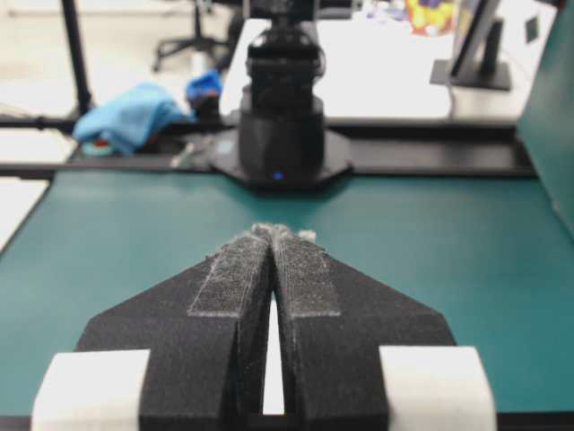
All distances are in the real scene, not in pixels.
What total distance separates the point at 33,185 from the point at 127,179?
0.126 meters

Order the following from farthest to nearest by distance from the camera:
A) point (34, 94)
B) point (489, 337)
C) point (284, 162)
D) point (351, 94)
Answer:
point (34, 94)
point (351, 94)
point (284, 162)
point (489, 337)

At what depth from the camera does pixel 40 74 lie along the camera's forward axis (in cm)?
307.2

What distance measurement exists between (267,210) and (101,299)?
0.823 ft

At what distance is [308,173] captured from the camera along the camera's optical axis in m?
0.785

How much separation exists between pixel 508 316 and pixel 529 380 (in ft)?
0.286

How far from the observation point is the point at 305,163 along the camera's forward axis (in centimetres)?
78.6

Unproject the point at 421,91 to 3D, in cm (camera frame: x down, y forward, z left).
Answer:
(-27.6, 121.1, -28.8)

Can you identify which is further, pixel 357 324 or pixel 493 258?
pixel 493 258

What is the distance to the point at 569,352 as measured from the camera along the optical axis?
0.546 m

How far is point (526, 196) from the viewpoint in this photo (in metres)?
0.815

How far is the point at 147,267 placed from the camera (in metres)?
0.643

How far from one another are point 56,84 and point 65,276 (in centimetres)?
260.9

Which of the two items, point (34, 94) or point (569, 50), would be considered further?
point (34, 94)

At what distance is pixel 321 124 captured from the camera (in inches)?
30.74

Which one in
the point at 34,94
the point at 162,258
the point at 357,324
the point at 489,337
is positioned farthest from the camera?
the point at 34,94

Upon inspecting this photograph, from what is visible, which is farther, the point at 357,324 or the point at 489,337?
the point at 489,337

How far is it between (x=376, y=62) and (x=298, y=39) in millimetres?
725

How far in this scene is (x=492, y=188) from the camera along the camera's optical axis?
834mm

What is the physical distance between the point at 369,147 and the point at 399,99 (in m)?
0.280

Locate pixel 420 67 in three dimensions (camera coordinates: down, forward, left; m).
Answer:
(-0.364, 1.361, -0.319)

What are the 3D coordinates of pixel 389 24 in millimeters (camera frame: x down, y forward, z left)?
(-594, 1740, -317)

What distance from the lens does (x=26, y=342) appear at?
0.535 meters
